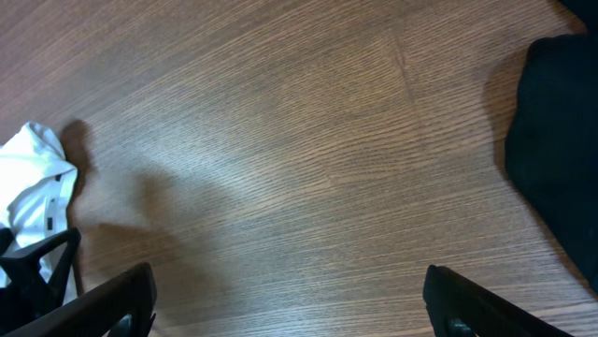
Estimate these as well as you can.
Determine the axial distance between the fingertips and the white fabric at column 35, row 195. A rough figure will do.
Approximately 20cm.
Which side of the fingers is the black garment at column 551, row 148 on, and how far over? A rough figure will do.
Right by 16cm.
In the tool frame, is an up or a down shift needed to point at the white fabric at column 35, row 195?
Down.
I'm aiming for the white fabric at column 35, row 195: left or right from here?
Left.
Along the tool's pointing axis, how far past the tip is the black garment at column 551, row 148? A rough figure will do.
Approximately 11cm.
